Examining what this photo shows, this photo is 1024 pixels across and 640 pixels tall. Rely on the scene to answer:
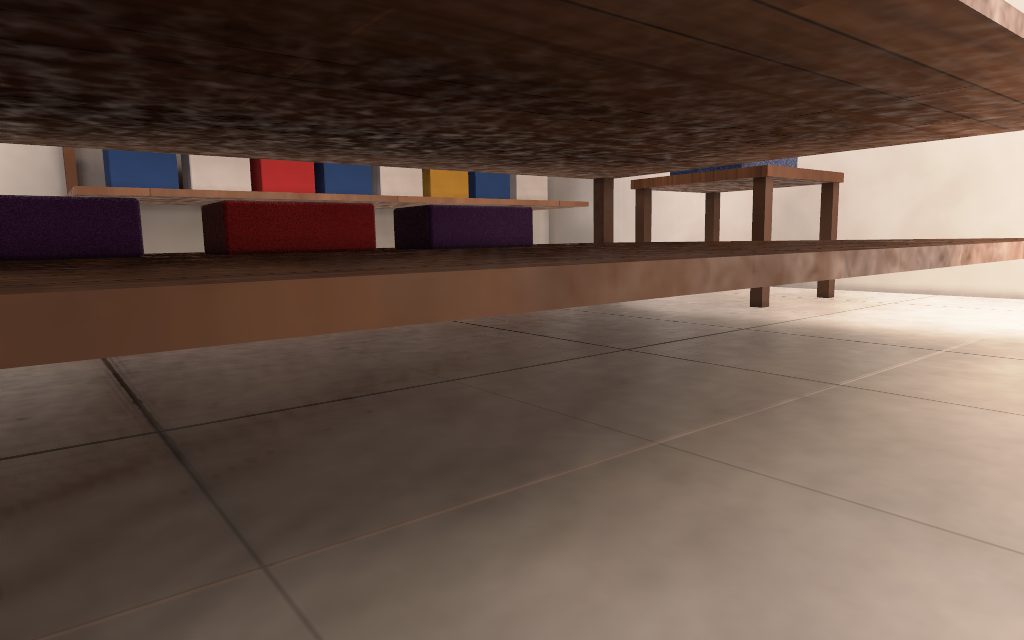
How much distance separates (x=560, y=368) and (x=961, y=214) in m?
2.253

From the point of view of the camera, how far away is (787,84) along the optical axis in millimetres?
1070

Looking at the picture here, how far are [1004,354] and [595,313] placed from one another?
118.9 cm

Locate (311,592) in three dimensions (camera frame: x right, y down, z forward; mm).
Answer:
(-155, 211, 491)

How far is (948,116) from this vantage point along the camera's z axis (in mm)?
1394

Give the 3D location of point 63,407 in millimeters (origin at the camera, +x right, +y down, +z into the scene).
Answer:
(-761, 148, 1075)

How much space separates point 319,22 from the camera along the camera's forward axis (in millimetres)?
728

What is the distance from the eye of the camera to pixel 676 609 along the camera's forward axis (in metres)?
0.460

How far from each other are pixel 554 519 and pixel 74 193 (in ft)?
8.454

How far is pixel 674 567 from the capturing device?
51.8cm

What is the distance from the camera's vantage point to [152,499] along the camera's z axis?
2.222 feet

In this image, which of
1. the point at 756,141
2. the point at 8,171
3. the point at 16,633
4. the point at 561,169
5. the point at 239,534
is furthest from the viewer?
the point at 8,171

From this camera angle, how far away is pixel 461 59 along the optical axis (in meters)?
0.887

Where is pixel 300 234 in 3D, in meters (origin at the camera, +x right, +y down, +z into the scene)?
(-0.412, -0.167, 1.234)

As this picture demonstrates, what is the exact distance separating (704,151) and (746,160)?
33.0cm

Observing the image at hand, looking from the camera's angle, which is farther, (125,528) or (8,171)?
(8,171)

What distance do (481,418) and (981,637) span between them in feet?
2.139

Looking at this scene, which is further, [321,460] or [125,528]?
[321,460]

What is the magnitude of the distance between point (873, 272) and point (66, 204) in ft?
3.820

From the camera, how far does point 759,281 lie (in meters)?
0.592

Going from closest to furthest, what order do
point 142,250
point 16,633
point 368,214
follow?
point 16,633 < point 142,250 < point 368,214

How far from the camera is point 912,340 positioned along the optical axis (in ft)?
5.210

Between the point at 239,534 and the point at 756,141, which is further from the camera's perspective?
the point at 756,141
